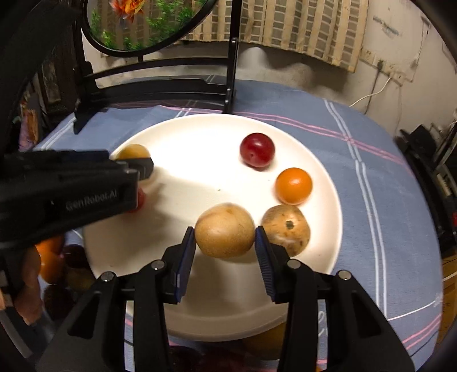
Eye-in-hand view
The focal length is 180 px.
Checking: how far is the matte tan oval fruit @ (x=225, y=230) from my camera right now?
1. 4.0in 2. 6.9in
1. 4.0in
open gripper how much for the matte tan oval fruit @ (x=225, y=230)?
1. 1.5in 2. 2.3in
1. 1.5in
